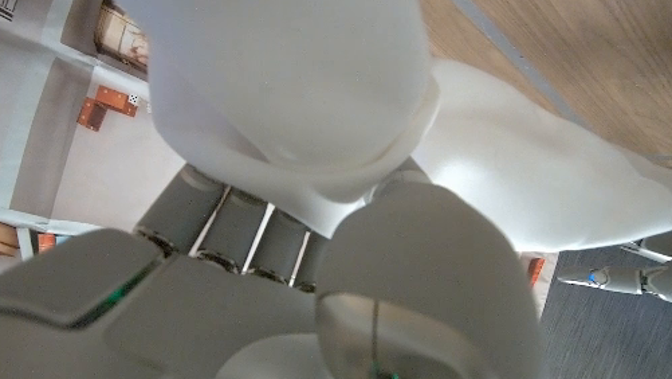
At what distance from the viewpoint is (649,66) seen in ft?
1.201

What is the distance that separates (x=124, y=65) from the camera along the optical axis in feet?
1.268

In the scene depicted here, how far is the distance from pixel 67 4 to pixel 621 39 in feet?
2.092

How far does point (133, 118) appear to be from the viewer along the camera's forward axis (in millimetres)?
407

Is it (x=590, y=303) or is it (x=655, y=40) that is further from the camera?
(x=590, y=303)

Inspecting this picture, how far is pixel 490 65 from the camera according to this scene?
0.469m

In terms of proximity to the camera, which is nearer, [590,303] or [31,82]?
[31,82]

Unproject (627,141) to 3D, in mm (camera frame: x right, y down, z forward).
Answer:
(489, -73, 538)

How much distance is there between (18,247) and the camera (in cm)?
35.3

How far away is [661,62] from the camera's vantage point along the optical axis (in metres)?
0.355

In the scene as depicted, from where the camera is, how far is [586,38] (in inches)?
14.16

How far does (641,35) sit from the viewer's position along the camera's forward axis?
0.332 meters

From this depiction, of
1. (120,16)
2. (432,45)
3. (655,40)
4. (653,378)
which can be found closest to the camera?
(655,40)

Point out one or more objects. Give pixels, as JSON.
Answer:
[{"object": "napkin", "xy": [295, 62]}]

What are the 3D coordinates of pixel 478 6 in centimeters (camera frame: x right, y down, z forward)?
(16.5, -19.8, 36.9)

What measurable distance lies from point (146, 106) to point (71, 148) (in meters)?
0.106

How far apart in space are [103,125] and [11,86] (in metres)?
0.095

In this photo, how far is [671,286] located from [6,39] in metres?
0.759
